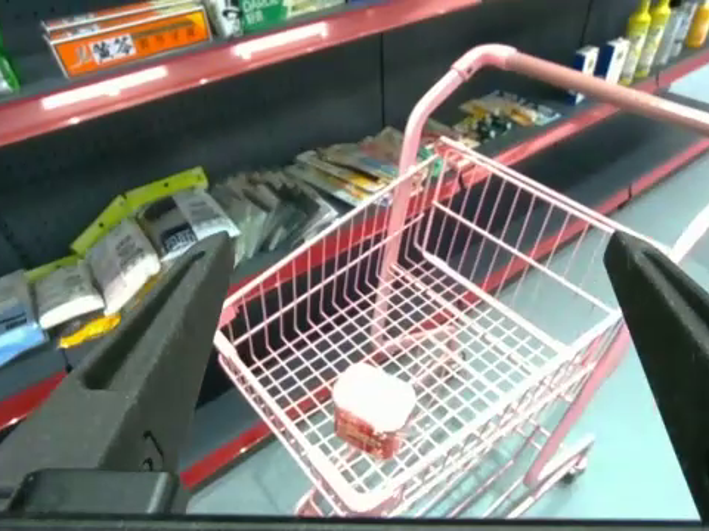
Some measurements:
Of the red white-lidded plastic tub at <370, 410> and pixel <316, 223>, the one nearer the lens is the red white-lidded plastic tub at <370, 410>.
Pixel <56, 229> lies at roughly one hundred centimetres from the camera.
The extra depth of pixel <587, 139> over pixel <40, 294> is ninety-two centimetres.
